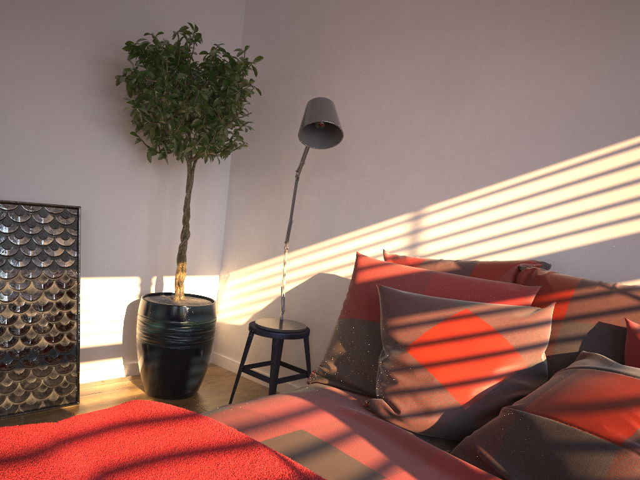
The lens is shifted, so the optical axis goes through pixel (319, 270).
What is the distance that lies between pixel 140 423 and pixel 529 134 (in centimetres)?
193

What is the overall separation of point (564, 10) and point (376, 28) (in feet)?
3.19

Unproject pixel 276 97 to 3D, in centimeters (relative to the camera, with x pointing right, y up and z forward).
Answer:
(-27, 107, 341)

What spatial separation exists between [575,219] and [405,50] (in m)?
1.21

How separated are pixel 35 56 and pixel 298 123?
140 cm

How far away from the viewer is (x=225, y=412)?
1583 millimetres

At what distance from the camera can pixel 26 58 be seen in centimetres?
271

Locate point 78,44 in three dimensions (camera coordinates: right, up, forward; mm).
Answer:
(-1256, 1174, 2878)

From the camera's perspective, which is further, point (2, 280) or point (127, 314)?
point (127, 314)

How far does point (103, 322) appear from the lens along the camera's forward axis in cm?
322

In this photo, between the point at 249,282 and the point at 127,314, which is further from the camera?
the point at 249,282

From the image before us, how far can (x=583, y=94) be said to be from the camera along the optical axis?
2.22 meters

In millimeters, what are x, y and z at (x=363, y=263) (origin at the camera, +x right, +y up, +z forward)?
(179, 29, 2286)

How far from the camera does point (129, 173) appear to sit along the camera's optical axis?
10.5ft

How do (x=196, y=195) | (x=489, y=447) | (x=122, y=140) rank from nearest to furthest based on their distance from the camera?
(x=489, y=447) → (x=122, y=140) → (x=196, y=195)

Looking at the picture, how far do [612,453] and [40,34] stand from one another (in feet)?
9.77

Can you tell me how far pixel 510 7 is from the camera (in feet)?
7.94

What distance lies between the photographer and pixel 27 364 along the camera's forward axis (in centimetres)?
268

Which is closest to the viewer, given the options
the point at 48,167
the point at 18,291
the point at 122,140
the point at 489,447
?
the point at 489,447

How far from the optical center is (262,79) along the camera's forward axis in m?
3.49

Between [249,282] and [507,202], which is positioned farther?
[249,282]

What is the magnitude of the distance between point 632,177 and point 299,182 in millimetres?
1776

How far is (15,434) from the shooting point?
3.70 ft
